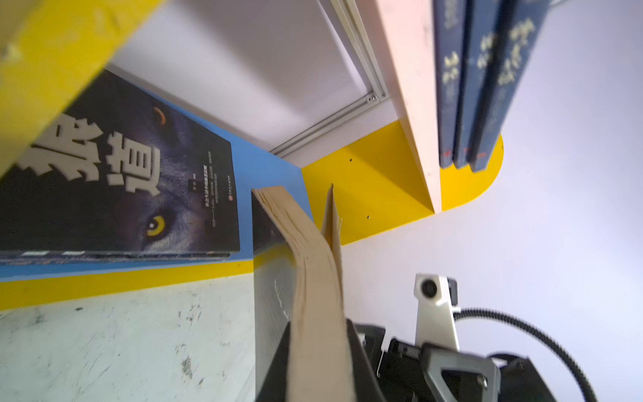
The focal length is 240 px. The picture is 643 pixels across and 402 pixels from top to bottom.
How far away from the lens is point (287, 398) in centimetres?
6.2

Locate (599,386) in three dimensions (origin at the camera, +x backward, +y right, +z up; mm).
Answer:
(-486, 541, -336)

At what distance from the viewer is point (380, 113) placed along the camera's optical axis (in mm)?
653

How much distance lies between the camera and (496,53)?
0.080 meters

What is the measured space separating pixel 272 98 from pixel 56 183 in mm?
431

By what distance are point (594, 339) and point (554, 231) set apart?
203 millimetres

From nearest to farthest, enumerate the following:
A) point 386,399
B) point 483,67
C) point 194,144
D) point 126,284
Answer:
point 386,399 < point 483,67 < point 194,144 < point 126,284

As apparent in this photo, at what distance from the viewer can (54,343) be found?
0.864 ft

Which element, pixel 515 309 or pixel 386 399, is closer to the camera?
pixel 386 399

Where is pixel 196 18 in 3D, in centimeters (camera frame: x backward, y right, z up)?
(-33.0, -17.2, 23.3)

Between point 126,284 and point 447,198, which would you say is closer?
point 126,284

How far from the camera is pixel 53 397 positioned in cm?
25.1

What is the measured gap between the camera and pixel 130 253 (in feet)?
0.667

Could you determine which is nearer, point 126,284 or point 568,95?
point 126,284

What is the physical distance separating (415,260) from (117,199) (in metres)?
0.608

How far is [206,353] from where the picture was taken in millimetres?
402

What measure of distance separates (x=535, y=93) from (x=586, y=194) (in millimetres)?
220

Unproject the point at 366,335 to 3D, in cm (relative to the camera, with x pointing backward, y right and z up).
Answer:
(-30.2, 5.4, -15.3)

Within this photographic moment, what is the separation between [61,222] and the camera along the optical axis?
0.168 metres

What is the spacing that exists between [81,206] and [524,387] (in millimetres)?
427

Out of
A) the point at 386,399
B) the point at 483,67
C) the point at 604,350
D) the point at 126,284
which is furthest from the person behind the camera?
the point at 604,350

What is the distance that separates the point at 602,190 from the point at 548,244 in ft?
0.442

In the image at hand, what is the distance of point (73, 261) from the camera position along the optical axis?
7.27 inches
